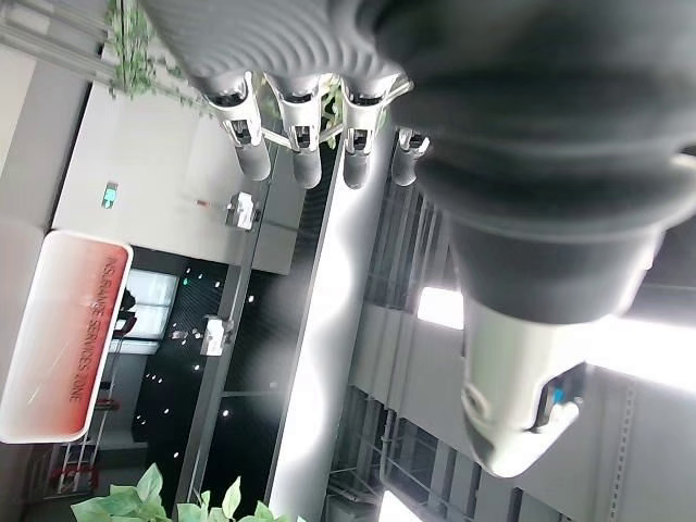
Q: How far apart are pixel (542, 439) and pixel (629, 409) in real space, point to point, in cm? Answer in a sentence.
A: The Euclidean distance from pixel (542, 439) to pixel (629, 409) measures 180.2 centimetres.
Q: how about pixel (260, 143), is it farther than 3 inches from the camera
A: Yes
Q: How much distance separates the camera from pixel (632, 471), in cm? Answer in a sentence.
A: Measured from the camera, pixel (632, 471) is 138.2 centimetres away.
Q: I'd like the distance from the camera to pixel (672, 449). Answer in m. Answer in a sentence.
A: Looking through the camera, pixel (672, 449) is about 1.299 metres away.
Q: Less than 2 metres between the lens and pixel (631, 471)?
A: Yes
